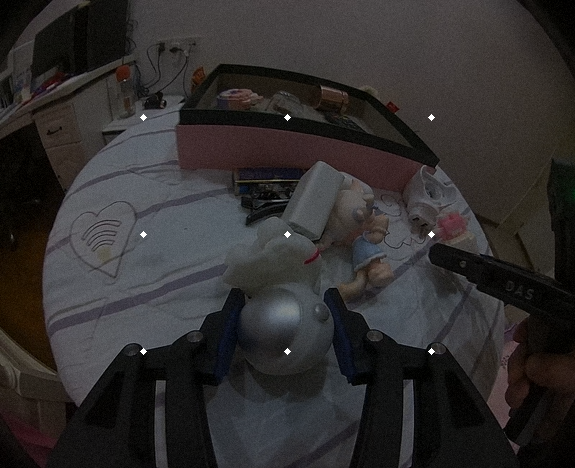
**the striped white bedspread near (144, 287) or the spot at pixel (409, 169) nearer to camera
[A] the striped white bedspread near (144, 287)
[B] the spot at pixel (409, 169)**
A

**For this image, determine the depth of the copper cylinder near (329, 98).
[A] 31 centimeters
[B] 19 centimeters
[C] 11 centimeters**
A

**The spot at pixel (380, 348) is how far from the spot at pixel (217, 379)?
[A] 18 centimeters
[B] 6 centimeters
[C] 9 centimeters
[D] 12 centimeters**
B

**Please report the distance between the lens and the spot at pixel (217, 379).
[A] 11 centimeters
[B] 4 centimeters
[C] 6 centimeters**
C

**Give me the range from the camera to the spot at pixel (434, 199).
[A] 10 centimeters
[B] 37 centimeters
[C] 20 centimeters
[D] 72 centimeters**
C

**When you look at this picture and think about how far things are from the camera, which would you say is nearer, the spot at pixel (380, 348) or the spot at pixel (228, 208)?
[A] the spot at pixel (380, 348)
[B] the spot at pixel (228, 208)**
A

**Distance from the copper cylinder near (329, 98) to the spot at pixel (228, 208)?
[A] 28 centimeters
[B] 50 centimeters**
A

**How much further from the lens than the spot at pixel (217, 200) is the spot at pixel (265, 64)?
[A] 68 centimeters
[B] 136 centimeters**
A

